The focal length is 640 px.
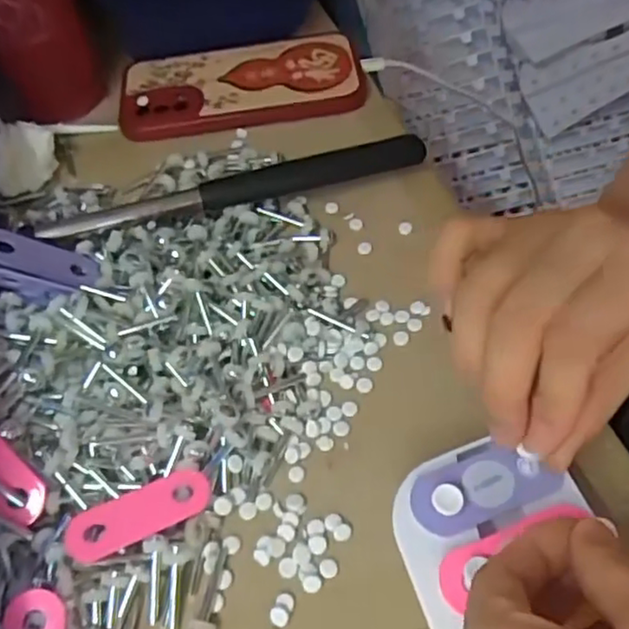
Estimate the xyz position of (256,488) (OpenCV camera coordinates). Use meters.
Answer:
(-0.025, 0.076, 0.274)

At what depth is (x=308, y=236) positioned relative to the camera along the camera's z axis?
0.348 m

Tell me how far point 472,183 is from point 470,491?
2.486 feet

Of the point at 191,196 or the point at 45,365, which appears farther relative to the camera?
the point at 191,196

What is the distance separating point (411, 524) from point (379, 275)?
14.7cm

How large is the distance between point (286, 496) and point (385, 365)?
78 mm

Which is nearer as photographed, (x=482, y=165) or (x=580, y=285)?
(x=580, y=285)

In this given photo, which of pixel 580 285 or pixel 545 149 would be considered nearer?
pixel 580 285

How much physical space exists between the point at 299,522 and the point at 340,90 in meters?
0.272

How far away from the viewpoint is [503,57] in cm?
91.9

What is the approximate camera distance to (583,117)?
3.078 feet

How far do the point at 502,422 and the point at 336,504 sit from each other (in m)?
0.087

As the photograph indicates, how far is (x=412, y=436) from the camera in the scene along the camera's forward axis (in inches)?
11.09

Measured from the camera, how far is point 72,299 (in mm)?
287

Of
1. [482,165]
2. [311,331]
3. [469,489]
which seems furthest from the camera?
[482,165]

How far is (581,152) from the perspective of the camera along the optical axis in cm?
96.4

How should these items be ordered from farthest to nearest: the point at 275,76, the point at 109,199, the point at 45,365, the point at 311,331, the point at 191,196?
1. the point at 275,76
2. the point at 109,199
3. the point at 191,196
4. the point at 311,331
5. the point at 45,365

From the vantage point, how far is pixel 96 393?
0.918 ft

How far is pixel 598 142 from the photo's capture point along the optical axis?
96.7 centimetres

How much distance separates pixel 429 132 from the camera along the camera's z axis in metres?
0.924

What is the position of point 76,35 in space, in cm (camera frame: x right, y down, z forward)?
(-14.8, -17.3, 39.0)

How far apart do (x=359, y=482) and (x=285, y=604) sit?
5.7 centimetres

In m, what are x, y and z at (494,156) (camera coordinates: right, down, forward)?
(0.256, -0.226, 0.923)
